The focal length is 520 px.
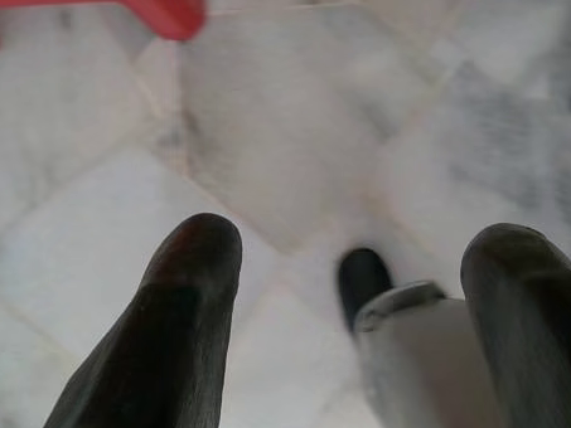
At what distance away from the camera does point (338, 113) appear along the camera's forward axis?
66.4cm

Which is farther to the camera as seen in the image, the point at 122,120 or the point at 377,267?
the point at 122,120

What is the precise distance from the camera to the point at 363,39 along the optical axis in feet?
2.177

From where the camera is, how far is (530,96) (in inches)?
24.97

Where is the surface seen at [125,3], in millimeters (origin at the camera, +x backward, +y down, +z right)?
(-602, -239, -181)

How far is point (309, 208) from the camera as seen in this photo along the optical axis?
665 mm

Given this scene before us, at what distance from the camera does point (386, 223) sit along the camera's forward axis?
0.652m

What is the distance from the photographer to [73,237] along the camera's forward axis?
70.7 centimetres

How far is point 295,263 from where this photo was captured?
665 mm

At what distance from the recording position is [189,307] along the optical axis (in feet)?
0.230

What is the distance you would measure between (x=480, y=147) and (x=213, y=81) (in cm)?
35.5

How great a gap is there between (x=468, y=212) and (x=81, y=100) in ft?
1.742

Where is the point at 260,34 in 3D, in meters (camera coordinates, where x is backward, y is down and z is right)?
(-0.680, -0.233, -0.033)

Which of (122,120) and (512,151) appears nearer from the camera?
(512,151)

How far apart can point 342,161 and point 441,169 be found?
0.127m

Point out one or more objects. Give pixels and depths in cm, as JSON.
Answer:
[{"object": "marble floor", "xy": [289, 118], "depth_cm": 67.2}]

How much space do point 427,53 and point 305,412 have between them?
488 millimetres
